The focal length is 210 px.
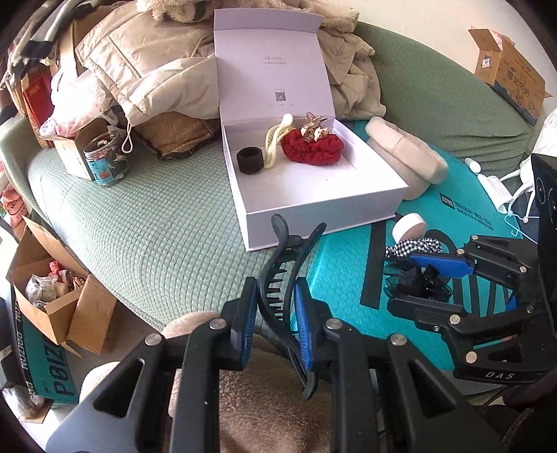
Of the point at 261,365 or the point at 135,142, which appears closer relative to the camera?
the point at 261,365

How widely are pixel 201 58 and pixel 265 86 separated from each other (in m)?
0.149

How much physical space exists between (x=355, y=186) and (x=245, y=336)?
1.171 feet

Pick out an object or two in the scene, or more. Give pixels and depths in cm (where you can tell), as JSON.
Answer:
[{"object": "green cushion", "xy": [150, 223], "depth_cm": 29.1}, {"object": "beige coats", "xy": [150, 69], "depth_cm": 28.4}, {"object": "small gold clip", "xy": [313, 128], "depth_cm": 37.5}, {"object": "long black hair clip", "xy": [284, 278]}, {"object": "white box", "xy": [313, 205], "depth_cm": 24.9}, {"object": "cream clip", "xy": [275, 142], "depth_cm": 37.2}]

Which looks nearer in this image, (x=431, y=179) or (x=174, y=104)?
(x=174, y=104)

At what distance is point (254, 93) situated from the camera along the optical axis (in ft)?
1.230

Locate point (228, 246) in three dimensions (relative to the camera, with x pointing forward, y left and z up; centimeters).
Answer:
(28.0, 6.7, -2.6)

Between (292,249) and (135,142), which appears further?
(135,142)

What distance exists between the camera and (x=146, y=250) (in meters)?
0.265

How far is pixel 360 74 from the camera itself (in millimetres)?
521

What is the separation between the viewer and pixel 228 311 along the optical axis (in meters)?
0.087

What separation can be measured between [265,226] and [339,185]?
0.622ft

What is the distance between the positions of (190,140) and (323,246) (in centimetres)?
35.2

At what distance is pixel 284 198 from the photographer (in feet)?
1.114

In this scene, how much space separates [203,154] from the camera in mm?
417

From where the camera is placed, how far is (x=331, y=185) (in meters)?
0.369

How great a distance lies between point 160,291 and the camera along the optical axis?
25.2 centimetres

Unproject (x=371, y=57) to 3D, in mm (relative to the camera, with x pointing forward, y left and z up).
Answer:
(532, -333, 597)
